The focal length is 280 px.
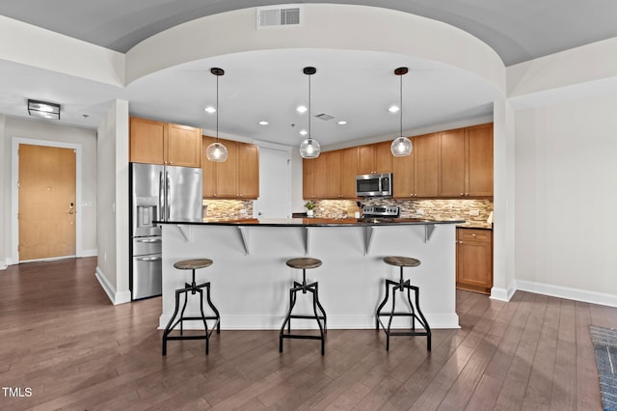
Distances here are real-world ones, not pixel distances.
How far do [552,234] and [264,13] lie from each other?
4592 mm

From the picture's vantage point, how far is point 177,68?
2.86 metres

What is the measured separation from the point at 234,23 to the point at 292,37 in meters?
0.56

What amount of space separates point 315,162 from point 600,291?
17.3ft

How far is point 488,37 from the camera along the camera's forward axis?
304 centimetres

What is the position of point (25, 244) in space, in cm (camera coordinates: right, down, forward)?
(-566, 78, 569)

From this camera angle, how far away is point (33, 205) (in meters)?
5.78

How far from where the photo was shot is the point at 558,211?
12.9 ft

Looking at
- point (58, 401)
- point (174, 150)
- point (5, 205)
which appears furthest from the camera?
point (5, 205)

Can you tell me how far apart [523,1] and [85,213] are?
8.09 meters

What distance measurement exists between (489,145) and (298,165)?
13.5 ft

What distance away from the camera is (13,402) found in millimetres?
1855

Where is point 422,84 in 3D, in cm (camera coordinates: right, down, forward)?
(131, -138, 325)

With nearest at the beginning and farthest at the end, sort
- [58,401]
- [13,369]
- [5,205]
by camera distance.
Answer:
[58,401] → [13,369] → [5,205]

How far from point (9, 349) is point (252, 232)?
7.61 ft

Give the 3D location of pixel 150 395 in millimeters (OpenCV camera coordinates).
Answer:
(-1064, 1278, 1920)

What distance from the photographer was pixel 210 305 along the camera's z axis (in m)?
2.71

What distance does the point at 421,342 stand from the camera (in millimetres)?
2658

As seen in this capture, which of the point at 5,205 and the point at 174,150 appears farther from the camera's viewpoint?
the point at 5,205

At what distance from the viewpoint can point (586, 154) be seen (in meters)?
3.72

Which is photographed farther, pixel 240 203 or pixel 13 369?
pixel 240 203

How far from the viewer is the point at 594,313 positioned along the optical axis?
10.9 feet

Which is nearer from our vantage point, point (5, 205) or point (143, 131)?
point (143, 131)
